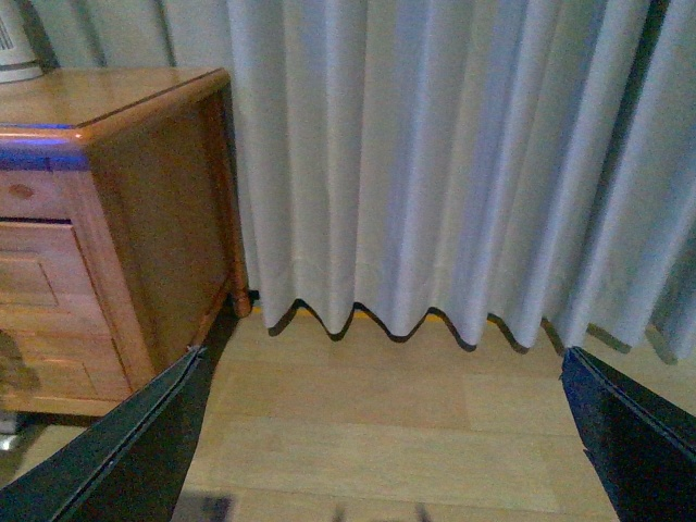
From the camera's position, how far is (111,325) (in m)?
0.546

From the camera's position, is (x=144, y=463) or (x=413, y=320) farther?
(x=413, y=320)

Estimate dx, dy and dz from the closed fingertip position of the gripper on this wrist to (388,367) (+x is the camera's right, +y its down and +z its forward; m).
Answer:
(0.071, 0.176, 0.750)

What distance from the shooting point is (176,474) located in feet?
0.281

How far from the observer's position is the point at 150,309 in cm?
57.0

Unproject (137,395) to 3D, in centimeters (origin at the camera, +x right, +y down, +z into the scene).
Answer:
(-4.0, 2.4, 8.1)

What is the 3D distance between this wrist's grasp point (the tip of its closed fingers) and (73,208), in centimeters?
47.7

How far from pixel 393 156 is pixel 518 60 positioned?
243 mm

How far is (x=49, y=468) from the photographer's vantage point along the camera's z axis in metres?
0.065

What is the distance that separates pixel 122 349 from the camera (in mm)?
568

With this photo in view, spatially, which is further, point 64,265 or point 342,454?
point 342,454

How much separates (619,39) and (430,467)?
68.1cm

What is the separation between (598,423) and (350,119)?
26.66 inches

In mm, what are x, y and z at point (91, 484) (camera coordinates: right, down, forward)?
(-37, 32, 62)

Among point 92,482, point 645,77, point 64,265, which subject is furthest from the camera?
point 645,77

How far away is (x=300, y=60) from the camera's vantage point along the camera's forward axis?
691mm

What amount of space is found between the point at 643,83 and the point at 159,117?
0.688 m

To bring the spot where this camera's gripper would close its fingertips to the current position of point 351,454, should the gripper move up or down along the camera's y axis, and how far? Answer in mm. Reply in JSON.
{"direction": "down", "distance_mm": 281}

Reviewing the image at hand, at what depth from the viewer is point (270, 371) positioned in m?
0.843

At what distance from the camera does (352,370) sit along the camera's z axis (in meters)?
0.845

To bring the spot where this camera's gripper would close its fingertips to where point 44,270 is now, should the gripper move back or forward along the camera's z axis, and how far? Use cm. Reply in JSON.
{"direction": "forward", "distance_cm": 41.1}

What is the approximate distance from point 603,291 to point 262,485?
740mm

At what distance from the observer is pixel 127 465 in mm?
70

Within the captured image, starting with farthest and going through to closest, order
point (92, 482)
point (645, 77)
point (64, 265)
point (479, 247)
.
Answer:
point (479, 247)
point (645, 77)
point (64, 265)
point (92, 482)

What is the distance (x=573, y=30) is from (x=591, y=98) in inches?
4.37

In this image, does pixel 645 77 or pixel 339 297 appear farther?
pixel 339 297

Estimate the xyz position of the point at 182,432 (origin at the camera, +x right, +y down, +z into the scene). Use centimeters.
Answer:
(-3.3, 3.3, 8.6)
